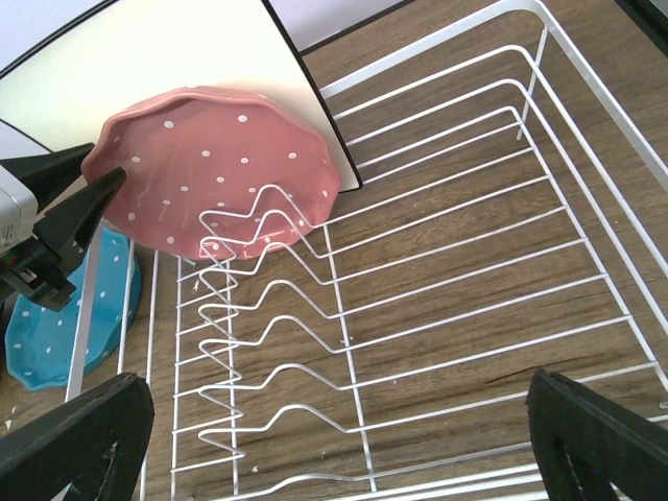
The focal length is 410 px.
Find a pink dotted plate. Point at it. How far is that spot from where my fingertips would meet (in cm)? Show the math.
Where the fingertips would meet: at (338, 397), depth ~ 9.5 cm
Pink dotted plate: at (198, 150), depth ~ 30.6 cm
Ahead = object depth - fingertip depth = 30.6 - 9.5 = 21.1 cm
Right of the fingertips ~ -10.2 cm
Down from the fingertips ~ -11.0 cm
Distance = sqrt(ahead**2 + right**2 + down**2) = sqrt(21.1**2 + (-10.2)**2 + (-11.0)**2) = 25.9 cm
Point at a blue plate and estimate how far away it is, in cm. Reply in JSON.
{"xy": [40, 333], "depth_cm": 49.3}
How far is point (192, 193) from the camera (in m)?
0.34
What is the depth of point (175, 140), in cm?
29.5
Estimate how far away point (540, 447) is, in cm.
8.9
